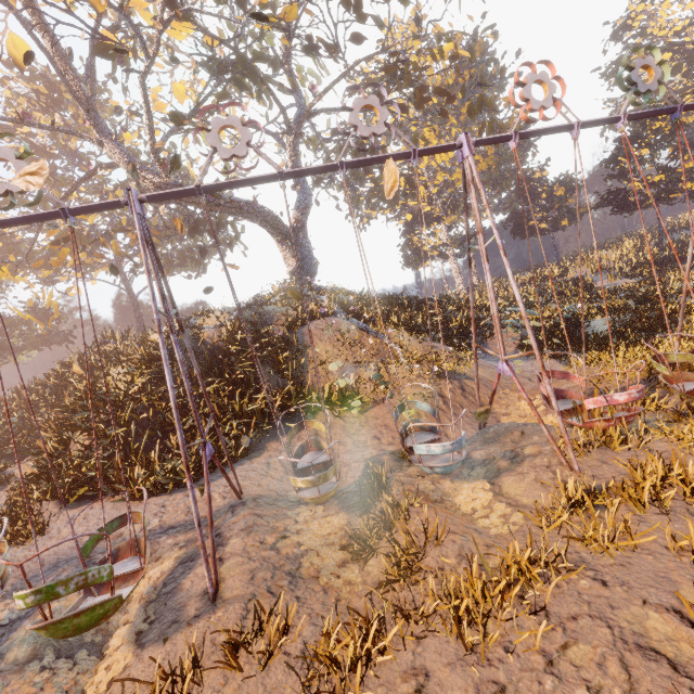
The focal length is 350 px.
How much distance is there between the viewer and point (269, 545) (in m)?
6.09

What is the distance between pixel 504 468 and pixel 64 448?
43.8ft

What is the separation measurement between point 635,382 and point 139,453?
46.5ft

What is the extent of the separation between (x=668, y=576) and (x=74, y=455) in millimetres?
13492

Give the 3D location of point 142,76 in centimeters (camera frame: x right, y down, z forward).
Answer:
(-765, -1013, 1299)

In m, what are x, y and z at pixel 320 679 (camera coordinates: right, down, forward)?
(-0.27, 3.35, 3.50)

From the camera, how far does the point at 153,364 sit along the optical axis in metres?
12.0

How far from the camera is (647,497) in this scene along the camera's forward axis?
4934 millimetres

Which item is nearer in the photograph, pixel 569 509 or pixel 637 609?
pixel 637 609

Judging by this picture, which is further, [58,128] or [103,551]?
[58,128]

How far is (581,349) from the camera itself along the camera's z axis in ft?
45.9

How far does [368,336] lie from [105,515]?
986 centimetres

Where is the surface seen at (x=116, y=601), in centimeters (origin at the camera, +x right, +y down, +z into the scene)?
(-324, 357, 488)

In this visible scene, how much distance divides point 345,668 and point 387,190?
4.60 m

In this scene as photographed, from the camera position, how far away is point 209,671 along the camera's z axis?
386cm

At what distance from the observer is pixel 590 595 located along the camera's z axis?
370 cm

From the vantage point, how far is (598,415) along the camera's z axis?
6.91m

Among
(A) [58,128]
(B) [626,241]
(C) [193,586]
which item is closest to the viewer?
(C) [193,586]

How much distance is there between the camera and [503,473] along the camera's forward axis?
664cm

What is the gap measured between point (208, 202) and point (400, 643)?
17.7 m

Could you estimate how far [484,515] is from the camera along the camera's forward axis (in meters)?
6.07

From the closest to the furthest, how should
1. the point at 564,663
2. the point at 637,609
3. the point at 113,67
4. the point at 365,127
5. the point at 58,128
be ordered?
the point at 564,663, the point at 637,609, the point at 365,127, the point at 58,128, the point at 113,67

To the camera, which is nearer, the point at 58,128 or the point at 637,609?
the point at 637,609
